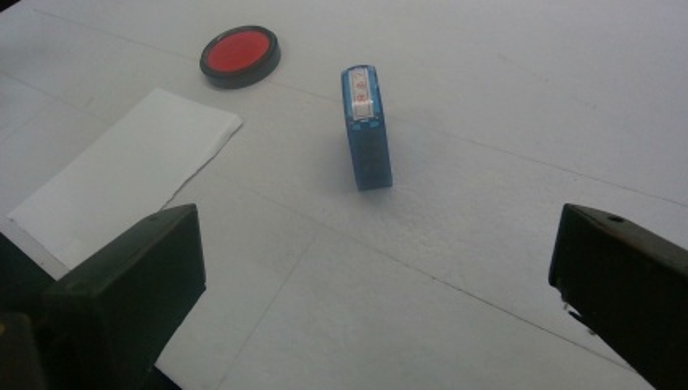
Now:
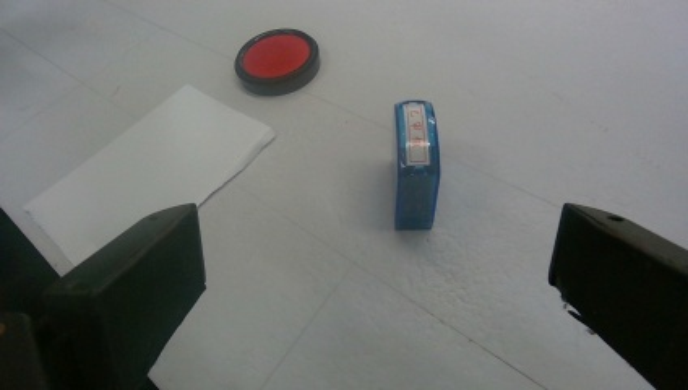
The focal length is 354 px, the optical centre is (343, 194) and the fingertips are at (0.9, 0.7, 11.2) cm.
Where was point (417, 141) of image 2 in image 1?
[361, 99]
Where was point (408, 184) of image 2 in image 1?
[360, 142]
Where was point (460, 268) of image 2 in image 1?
[420, 217]
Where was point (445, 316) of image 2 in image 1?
[409, 260]
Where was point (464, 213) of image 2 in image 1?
[422, 168]
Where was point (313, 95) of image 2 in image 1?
[276, 82]
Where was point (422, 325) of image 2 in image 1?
[388, 271]
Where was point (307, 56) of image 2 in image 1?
[267, 47]
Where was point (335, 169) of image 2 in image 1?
[299, 145]
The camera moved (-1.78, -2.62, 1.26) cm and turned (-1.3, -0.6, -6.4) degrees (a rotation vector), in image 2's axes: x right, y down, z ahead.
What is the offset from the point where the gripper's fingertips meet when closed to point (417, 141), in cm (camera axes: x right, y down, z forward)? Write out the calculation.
Match in image 1: (361, 99)
Lens distortion: small
With the camera's turn undone = (361, 99) rotated by (1.3, 0.6, 6.4) degrees = (376, 93)
Shift in y = 93 - 141 = -48 px
Pixels from centre = 93 - 194 = -101 px
Depth = (focal length × move down - pixels from centre × move ahead) / shift = (354 × (-2.62) - (-101) × 1.26) / (-48) = (-927.48 - (-127.26)) / (-48) = -800.22 / (-48) = 16.7 cm
Right of the camera = (x - centre x) × depth / focal length = (417 - 343) × 16.7 / 354 = 3.5 cm
Down from the camera = (y - centre y) × depth / focal length = (141 - 194) × 16.7 / 354 = -2.5 cm
Offset = (right, down, depth) - fingertips = (3.5, -2.5, 16.7) - (0.9, 0.7, 11.2) = (2.6, -3.2, 5.5) cm
Between the fingers? no
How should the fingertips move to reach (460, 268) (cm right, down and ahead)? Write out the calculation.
Match in image 1: (420, 217)
Lens distortion: small
With the camera's turn undone = (420, 217) rotated by (1.3, 0.6, 6.4) degrees = (421, 218)
Shift in y = 218 - 268 = -50 px
Pixels from centre = 218 - 194 = 24 px
Depth = (focal length × move down - pixels from centre × move ahead) / shift = (354 × (-2.62) - 24 × 1.26) / (-50) = (-927.48 - 30.24) / (-50) = -957.72 / (-50) = 19.2 cm
Right of the camera = (x - centre x) × depth / focal length = (460 - 343) × 19.2 / 354 = 6.3 cm
Down from the camera = (y - centre y) × depth / focal length = (268 - 194) × 19.2 / 354 = 4.0 cm
Offset = (right, down, depth) - fingertips = (6.3, 4.0, 19.2) - (0.9, 0.7, 11.2) = (5.4, 3.3, 8.0) cm
Between the fingers? no
